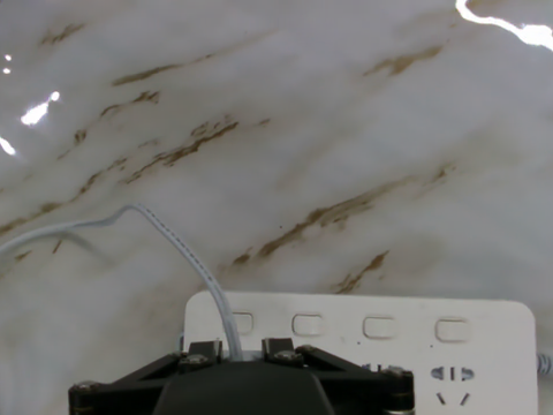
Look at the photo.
**Give me the range from the camera to point (430,193). Measure in mm. Just the number.**
356

**From this vantage point, how far off is point (239,271)? Measure in mm. Just the number.**
346

**What's the range from the camera to point (491,113)? Measure in mm. Just the number.**
364

**I'd like the distance from the camera to point (551,117). Measure in mm. Just the number.**
365

**How far is point (239,72) from me, looking through this camera? Measure in mm. Just the number.**
367

**I want to know how far point (239,271) is from point (31,248). Measure in mm. Just the number.**
143

**Point (491,113) is how far from point (430,193)? Measure in mm. Just the number.**
69

